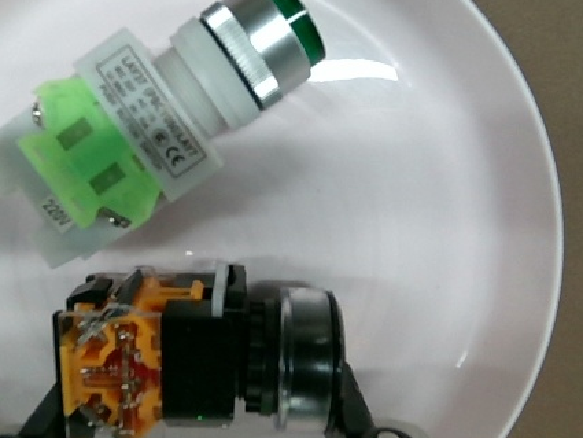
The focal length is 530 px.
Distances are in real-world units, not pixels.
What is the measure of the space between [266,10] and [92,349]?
0.280 ft

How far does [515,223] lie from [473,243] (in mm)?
12

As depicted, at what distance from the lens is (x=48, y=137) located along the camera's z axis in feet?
0.35

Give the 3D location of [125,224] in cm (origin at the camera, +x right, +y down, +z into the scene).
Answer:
(-3.7, 0.1, 11.7)

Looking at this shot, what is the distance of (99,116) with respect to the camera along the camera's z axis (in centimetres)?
10.8

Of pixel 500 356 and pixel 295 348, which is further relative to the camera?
pixel 500 356

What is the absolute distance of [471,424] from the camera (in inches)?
5.90

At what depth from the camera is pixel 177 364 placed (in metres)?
0.12

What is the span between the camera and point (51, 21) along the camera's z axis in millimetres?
127

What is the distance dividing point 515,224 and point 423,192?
24mm

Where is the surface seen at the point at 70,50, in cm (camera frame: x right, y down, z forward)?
(-5.7, -4.4, 13.0)

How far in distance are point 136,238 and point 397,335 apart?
79 millimetres

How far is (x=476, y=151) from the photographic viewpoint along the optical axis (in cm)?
14.3

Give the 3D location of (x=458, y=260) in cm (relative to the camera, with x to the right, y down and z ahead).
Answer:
(4.6, 1.1, 15.3)

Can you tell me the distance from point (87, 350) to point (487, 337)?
10.5cm

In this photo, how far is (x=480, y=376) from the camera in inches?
5.94

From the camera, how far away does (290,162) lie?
0.14m

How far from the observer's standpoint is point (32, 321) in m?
0.14

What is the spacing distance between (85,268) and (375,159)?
3.35 inches

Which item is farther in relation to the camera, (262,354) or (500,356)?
(500,356)
